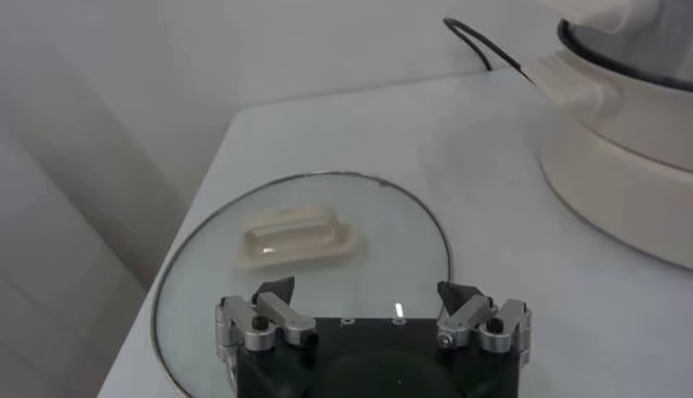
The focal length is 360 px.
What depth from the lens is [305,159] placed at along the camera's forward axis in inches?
19.56

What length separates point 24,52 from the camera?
22.62 inches

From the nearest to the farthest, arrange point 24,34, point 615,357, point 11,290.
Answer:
point 615,357, point 11,290, point 24,34

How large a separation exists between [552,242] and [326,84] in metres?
0.45

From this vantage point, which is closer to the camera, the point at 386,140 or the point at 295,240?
the point at 295,240

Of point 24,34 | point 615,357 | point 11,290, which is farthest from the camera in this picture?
point 24,34

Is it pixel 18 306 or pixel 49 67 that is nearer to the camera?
pixel 18 306

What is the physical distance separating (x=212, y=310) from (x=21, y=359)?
0.40m

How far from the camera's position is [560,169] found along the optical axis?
1.157 ft

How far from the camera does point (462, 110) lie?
0.53 m

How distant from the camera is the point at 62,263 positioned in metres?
0.58

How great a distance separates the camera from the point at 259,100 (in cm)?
64.5

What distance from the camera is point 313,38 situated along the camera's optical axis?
0.58 metres

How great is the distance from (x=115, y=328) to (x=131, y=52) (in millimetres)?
504

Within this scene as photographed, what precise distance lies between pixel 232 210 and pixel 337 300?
0.19m

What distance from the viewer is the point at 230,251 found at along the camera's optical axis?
0.38 metres

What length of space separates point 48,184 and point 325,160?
0.47m

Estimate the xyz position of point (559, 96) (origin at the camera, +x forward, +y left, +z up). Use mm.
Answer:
(273, -163, 80)

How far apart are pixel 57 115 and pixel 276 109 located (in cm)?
40.6

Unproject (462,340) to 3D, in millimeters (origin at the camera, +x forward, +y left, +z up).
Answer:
(153, -50, -60)

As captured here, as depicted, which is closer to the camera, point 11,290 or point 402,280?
point 402,280

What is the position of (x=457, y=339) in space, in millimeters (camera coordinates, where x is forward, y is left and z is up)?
(153, -47, -60)

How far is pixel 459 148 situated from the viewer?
46.3 cm
